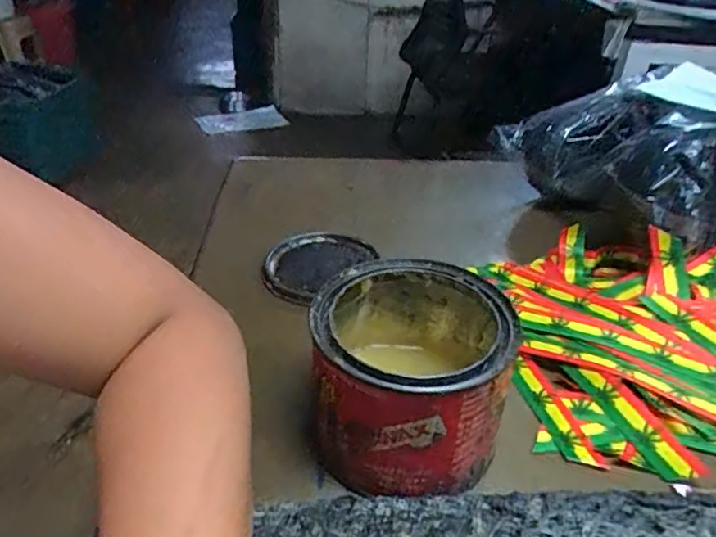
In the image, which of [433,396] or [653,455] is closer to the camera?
[433,396]

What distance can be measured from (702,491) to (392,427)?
0.167 m

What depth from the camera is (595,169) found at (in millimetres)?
503

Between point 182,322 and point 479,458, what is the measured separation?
0.548 feet

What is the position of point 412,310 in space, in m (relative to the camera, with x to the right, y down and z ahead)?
(0.034, 0.026, 0.375)

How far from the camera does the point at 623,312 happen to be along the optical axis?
42.0 centimetres

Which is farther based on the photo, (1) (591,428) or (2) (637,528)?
(1) (591,428)

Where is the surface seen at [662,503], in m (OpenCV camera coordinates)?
(0.151, 0.117, 0.300)

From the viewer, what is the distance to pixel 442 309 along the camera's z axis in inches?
14.36

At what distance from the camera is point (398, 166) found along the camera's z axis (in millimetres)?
643

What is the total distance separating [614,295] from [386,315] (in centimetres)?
18.0

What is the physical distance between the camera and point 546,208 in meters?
0.595

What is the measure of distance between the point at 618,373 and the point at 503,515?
13.6cm

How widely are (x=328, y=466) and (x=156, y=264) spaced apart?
5.49 inches

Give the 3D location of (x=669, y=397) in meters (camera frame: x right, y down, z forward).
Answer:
(0.187, 0.077, 0.363)

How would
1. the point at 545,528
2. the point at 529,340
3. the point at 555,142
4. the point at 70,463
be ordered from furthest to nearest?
1. the point at 70,463
2. the point at 555,142
3. the point at 529,340
4. the point at 545,528

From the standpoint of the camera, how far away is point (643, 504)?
0.985 ft

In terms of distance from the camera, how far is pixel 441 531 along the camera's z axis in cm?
28.6

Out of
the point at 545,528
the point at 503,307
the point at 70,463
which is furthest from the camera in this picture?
the point at 70,463

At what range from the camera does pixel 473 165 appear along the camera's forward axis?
64.0 cm

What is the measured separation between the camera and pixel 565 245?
18.52 inches

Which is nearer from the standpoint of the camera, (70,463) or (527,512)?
(527,512)

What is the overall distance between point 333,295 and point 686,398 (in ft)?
0.730
